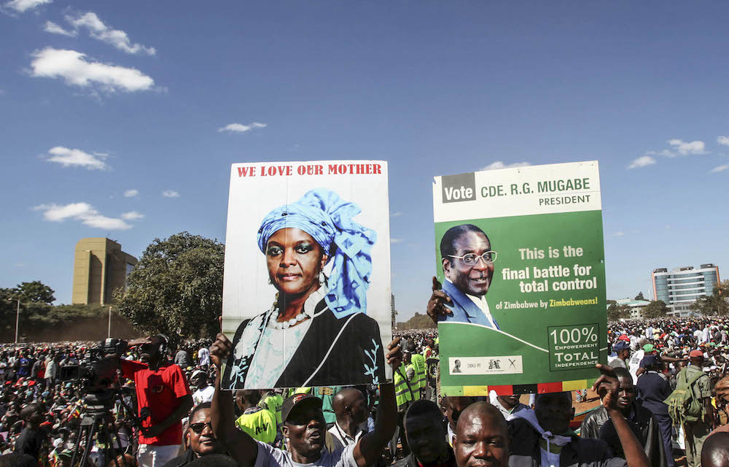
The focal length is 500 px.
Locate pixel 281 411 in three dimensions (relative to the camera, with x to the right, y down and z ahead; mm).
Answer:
(-944, 2033, 5680)

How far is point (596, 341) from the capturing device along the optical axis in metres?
3.41

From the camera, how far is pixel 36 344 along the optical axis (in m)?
62.8

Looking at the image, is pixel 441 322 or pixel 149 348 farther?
pixel 149 348

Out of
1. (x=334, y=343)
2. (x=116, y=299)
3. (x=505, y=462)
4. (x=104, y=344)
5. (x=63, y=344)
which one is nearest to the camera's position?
(x=505, y=462)

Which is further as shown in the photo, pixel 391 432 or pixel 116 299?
pixel 116 299

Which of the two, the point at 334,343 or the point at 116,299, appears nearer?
the point at 334,343

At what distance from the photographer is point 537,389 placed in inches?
132

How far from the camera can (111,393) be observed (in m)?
4.68

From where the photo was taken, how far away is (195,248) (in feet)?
122

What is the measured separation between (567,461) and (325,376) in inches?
71.3

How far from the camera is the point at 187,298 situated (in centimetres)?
3241

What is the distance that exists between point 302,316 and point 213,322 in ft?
105

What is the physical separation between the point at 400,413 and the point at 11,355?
30214mm

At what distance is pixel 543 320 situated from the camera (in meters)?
3.42

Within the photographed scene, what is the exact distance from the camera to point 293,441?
134 inches

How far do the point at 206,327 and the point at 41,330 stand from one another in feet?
170

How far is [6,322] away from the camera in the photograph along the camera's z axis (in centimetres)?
6594

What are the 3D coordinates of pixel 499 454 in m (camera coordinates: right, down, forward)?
(0.70, 1.16, 2.61)

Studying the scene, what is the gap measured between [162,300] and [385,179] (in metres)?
33.4

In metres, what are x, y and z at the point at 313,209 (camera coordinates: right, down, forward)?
(-0.32, -0.16, 3.19)

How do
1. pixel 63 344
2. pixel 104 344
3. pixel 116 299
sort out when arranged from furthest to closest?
1. pixel 63 344
2. pixel 116 299
3. pixel 104 344

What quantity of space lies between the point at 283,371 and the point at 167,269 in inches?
1369
